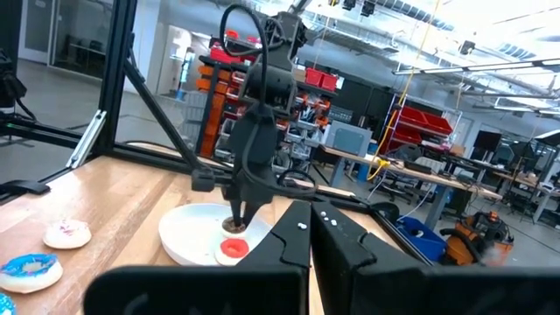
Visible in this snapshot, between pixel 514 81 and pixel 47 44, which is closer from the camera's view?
pixel 47 44

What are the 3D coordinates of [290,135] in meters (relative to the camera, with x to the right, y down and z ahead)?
(0.070, -0.174, 2.126)

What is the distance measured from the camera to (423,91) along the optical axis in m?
4.781

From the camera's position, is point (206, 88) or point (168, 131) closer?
point (168, 131)

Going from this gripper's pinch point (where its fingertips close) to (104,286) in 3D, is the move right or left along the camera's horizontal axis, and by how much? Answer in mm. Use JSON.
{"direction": "left", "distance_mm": 32}

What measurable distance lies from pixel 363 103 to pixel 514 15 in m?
2.128

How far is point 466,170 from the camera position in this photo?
10.891 feet

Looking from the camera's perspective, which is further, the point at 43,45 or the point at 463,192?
the point at 43,45

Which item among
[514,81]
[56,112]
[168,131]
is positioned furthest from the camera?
[514,81]

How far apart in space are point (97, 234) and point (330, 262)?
41.2cm

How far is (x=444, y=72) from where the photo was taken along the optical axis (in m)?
4.495

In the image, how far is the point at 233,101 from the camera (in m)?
2.239

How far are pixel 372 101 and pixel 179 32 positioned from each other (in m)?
3.155

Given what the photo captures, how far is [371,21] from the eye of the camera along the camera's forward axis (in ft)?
13.694

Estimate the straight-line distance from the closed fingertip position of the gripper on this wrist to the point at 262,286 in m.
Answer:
0.077

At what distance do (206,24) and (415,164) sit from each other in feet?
12.583

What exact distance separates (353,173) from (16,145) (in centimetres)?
347.1

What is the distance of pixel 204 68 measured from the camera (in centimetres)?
236.8

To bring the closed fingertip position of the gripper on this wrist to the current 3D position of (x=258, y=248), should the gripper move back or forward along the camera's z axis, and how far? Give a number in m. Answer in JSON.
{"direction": "back", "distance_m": 0.044}

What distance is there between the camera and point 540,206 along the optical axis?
4.322 meters

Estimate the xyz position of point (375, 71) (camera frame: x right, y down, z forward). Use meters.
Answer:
(1.524, -1.409, 4.563)

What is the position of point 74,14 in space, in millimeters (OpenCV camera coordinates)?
(-2991, -2081, 4048)

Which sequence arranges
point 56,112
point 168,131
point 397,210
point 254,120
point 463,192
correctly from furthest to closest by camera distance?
point 463,192, point 56,112, point 397,210, point 168,131, point 254,120

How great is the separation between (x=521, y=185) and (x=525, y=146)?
0.611 m

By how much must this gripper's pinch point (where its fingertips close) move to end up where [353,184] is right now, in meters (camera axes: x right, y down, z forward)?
(0.869, 0.299, 3.378)

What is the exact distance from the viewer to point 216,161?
2.617 feet

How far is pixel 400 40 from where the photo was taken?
4.271m
